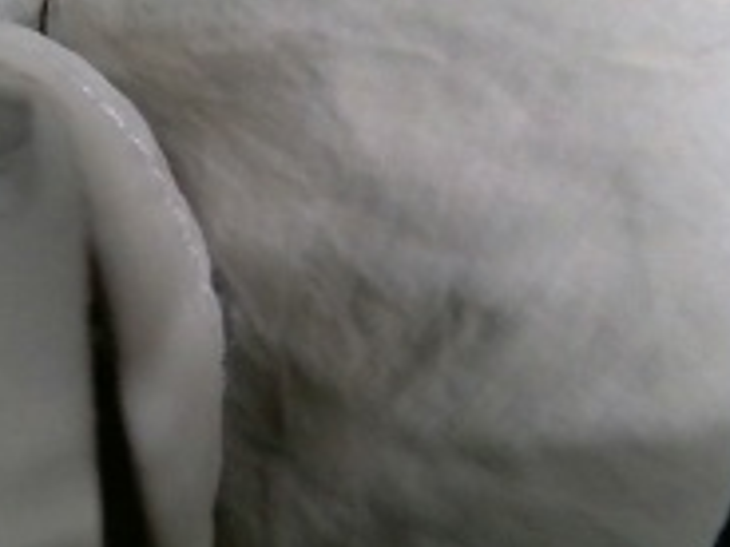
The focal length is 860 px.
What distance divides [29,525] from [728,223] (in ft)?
0.196

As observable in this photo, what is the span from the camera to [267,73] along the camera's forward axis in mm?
67

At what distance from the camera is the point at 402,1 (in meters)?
0.065

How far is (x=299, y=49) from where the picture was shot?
0.217 feet

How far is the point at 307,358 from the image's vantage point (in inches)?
2.75

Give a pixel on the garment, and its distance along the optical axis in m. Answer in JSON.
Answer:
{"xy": [339, 283], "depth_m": 0.068}

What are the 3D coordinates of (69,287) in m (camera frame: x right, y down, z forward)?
(-0.024, 0.001, 0.068)

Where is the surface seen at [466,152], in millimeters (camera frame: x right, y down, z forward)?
(7, -9, 66)

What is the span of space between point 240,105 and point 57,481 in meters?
0.034

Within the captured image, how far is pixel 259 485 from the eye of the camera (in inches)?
2.87

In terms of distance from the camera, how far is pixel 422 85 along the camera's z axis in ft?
0.216

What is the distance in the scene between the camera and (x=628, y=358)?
6.8 cm

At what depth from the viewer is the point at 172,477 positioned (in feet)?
0.231
